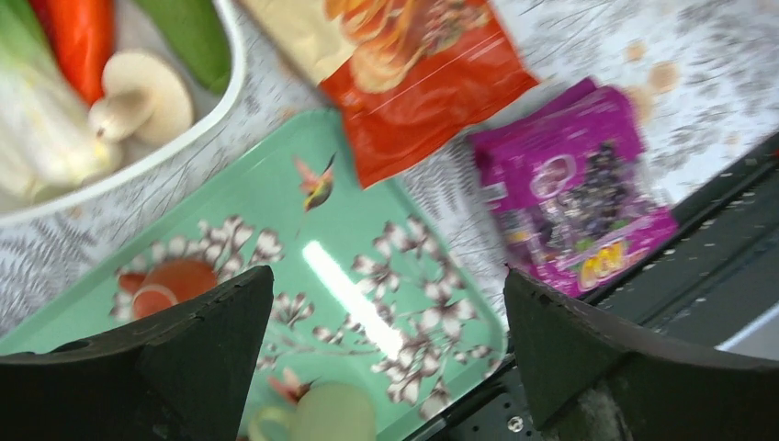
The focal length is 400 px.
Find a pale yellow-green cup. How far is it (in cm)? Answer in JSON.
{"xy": [333, 415], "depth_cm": 34.6}
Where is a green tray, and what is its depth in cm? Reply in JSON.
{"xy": [385, 323], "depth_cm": 38.8}
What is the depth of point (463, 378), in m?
0.395
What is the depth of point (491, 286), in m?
0.396
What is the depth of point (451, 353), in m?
0.396
